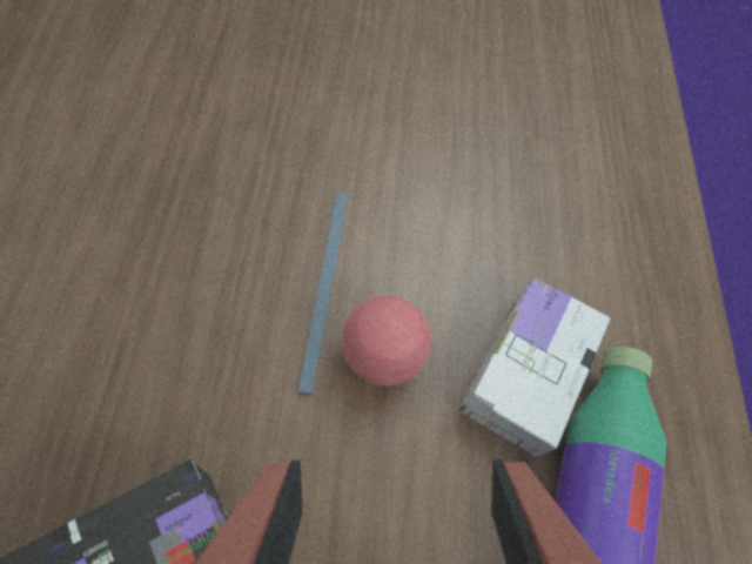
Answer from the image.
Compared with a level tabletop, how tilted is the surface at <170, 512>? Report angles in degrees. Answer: 0
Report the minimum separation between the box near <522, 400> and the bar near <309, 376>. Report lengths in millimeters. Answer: 96
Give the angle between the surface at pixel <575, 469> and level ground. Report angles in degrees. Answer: 69
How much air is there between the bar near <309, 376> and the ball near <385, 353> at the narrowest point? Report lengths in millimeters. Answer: 19
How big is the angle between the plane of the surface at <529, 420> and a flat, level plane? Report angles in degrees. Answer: 0
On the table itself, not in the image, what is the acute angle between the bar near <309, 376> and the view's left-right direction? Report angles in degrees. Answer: 83
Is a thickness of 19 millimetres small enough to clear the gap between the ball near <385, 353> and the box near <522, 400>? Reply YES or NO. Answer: YES.
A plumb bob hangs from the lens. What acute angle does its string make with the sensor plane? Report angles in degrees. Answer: 63
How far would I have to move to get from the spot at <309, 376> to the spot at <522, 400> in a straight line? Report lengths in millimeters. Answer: 135
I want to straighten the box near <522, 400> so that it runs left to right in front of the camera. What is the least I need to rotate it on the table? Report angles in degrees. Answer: 60
